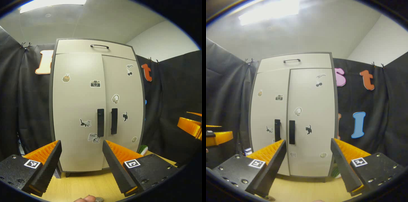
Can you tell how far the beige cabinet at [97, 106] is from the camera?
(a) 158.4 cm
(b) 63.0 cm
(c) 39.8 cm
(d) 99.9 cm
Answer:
c
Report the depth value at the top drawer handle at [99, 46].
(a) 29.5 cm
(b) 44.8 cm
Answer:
b
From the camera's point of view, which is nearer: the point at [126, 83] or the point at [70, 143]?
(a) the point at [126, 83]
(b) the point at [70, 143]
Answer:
b
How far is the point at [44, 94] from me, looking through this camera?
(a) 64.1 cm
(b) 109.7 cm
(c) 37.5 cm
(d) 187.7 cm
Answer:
a
